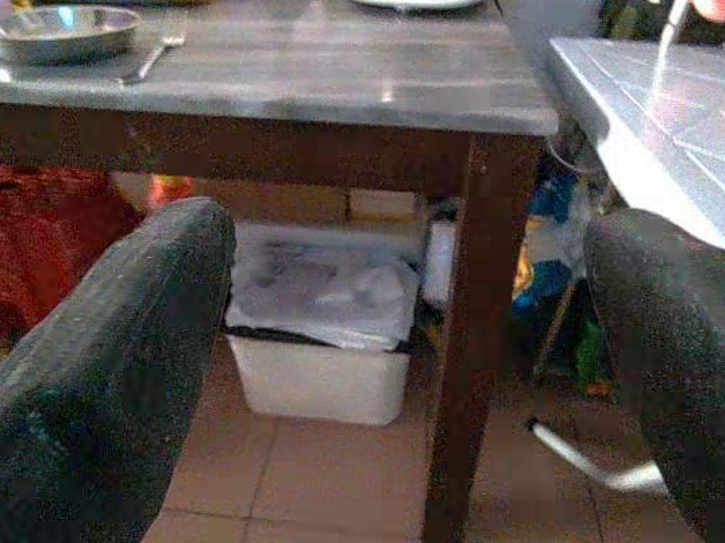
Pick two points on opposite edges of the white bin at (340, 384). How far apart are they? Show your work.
Real size ≈ 28.2 cm
Endpoints: (241, 374), (402, 391)
Size in the image = √((402 − 241)² + (391 − 374)²) = 162 px
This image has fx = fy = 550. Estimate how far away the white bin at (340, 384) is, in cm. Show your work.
Distance = focal length × real size / size in the image = 550 × 28.2 / 162 = 95.7 cm
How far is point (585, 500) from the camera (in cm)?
88.6
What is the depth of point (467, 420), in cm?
65.4
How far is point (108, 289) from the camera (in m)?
0.07
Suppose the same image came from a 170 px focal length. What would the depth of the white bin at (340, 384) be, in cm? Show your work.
Distance = focal length × real size / size in the image = 170 × 28.2 / 162 = 29.6 cm
